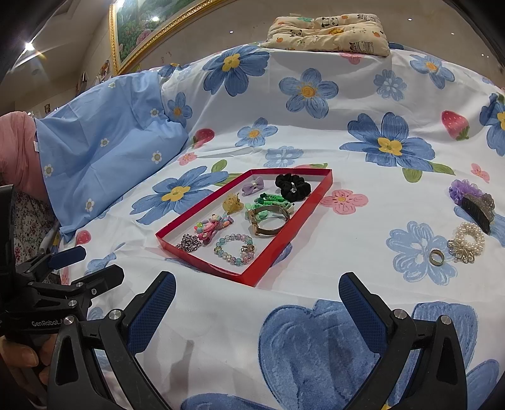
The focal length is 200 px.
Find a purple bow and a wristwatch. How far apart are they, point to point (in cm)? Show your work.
Purple bow: pixel (248, 188), depth ≈ 40.5 cm
Wristwatch: pixel (258, 231), depth ≈ 27.1 cm
Offset across the image ≈ 8.1 cm
Depth offset = 40.5 − 27.1 = 13.4 cm
Distance = √(offset across the image² + depth offset²) = √(8.1² + 13.4²) = 15.7 cm
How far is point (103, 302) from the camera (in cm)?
16.6
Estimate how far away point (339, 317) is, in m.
0.118
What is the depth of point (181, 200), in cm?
44.5
